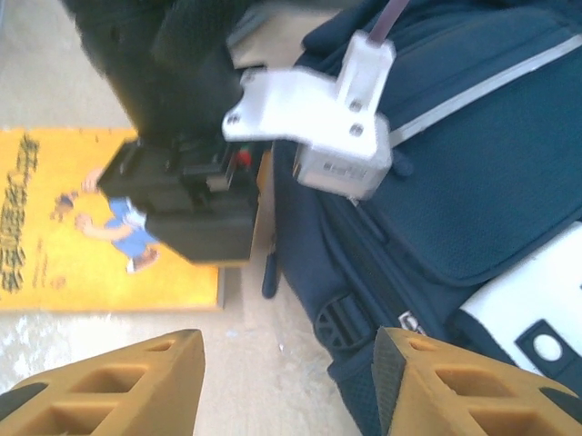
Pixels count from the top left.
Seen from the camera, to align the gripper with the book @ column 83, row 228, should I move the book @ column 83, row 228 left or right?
Right.

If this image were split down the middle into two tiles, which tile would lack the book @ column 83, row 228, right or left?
Right.

